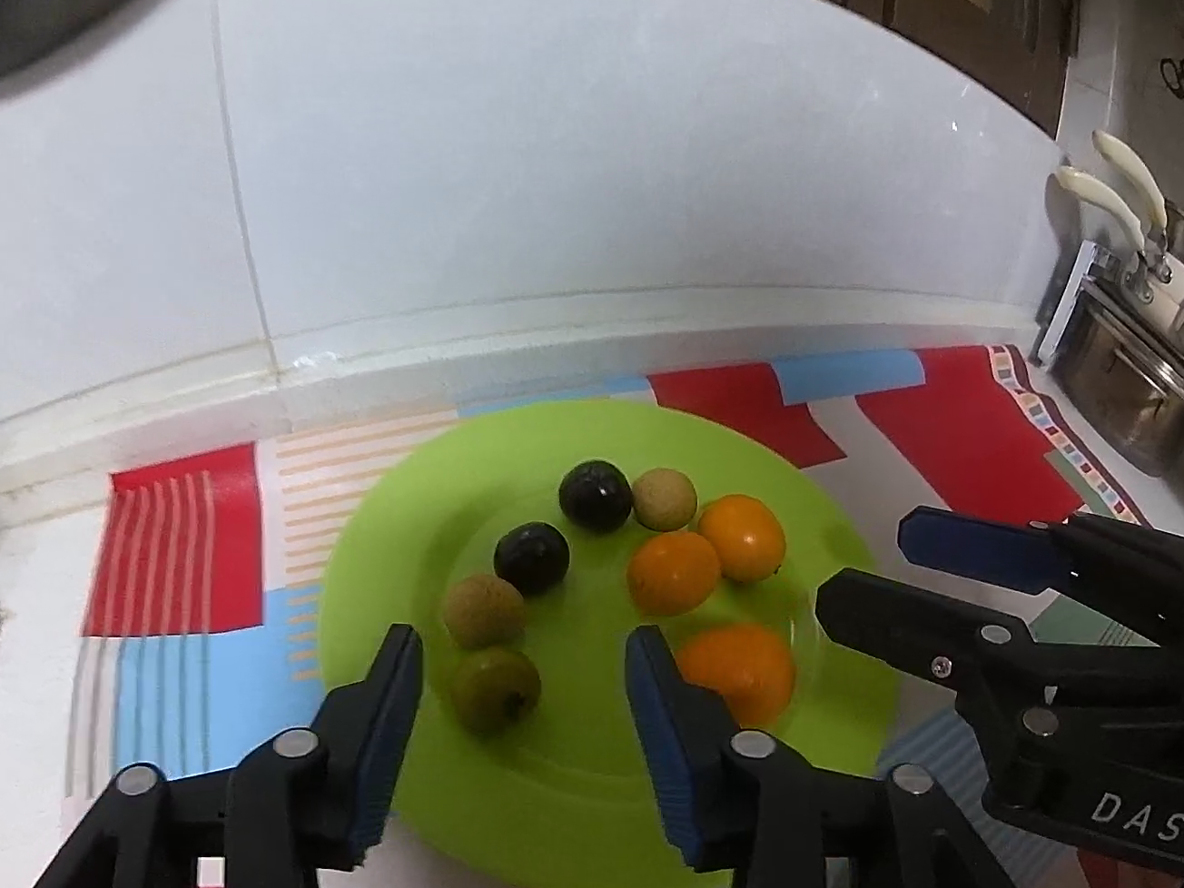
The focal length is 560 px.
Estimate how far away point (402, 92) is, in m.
0.178
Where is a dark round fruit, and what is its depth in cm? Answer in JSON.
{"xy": [532, 555], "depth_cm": 19.9}
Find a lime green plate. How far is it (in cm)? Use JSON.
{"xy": [547, 804], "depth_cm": 14.7}
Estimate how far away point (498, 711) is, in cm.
16.2
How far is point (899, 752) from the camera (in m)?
0.161
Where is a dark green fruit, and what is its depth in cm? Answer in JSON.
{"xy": [497, 682], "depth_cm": 16.3}
